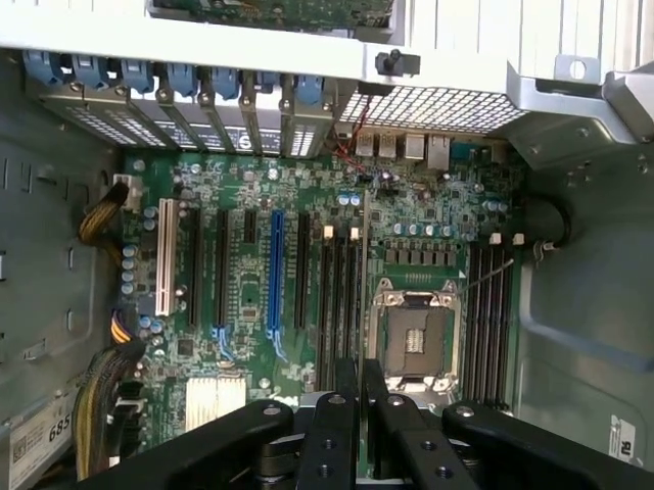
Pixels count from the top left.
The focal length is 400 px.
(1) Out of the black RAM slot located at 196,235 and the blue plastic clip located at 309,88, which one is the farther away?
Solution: black RAM slot
